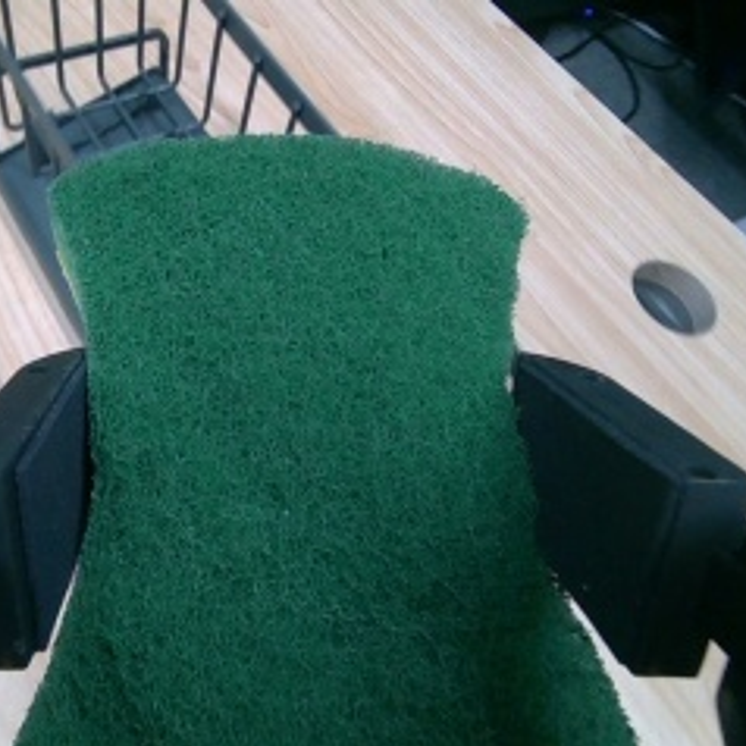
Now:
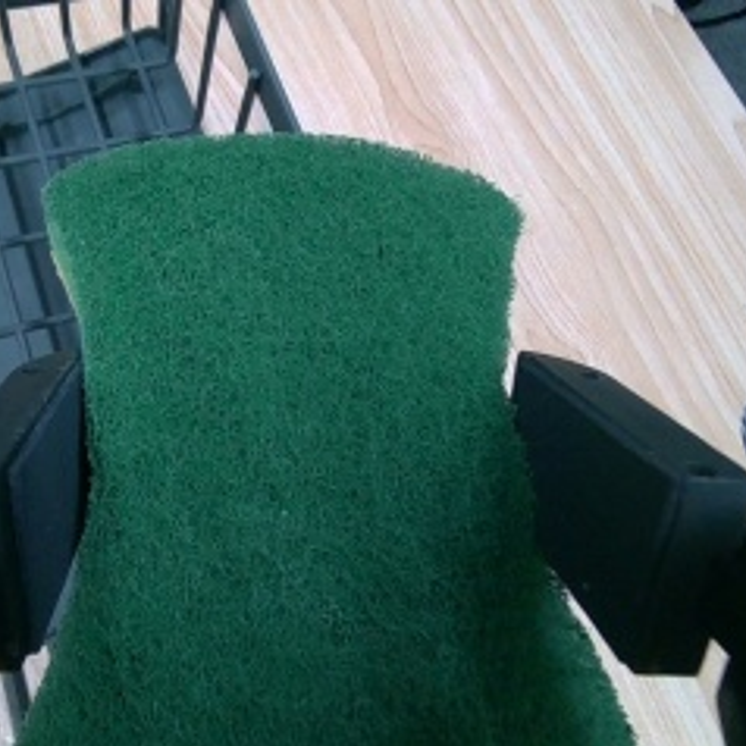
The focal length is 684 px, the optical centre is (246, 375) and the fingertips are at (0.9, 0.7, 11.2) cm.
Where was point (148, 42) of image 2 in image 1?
[155, 77]
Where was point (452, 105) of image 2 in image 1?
[371, 106]
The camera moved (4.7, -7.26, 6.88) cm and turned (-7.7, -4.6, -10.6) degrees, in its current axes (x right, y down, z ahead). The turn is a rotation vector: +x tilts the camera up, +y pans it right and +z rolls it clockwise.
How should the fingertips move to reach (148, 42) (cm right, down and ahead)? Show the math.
In image 1: (155, 77)
Lens distortion: small
Corrected for the turn = (155, 77) rotated by (7.7, 4.6, 10.6) degrees = (275, -45)
Shift in x = 275 − 148 = 127 px
Pixels from centre = 275 − 246 = 29 px
Depth = (focal length × move right − pixels from centre × move ahead) / shift = (684 × 4.7 − 29 × 6.88) / 127 = (3214.8 − 199.52) / 127 = 3015.28 / 127 = 23.7 cm
Right of the camera = (x − centre x) × depth / focal length = (148 − 246) × 23.7 / 684 = -3.4 cm
Down from the camera = (y − centre y) × depth / focal length = (42 − 375) × 23.7 / 684 = -11.5 cm
From the fingertips = (right, down, depth) − fingertips = (-3.4, -11.5, 23.7) − (0.9, 0.7, 11.2) = (-4.3, -12.2, 12.5) cm
Would the fingertips close on that exact spot? no
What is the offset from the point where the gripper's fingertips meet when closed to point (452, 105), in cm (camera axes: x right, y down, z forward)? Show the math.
In image 1: (371, 106)
Lens distortion: small
Corrected for the turn = (371, 106) rotated by (7.7, 4.6, 10.6) degrees = (499, 23)
Shift in y = 23 − 105 = -82 px
Pixels from centre = 23 − 375 = -352 px
Depth = (focal length × move down − pixels from centre × move ahead) / shift = (684 × (-7.26) − (-352) × 6.88) / (-82) = (-4965.84 − (-2421.76)) / (-82) = -2544.08 / (-82) = 31.0 cm
Right of the camera ≈ 9.5 cm
Down from the camera ≈ -12.4 cm
From the fingertips = (right, down, depth) − fingertips = (9.5, -12.4, 31.0) − (0.9, 0.7, 11.2) = (8.6, -13.1, 19.8) cm
Would the fingertips close on that exact spot? no
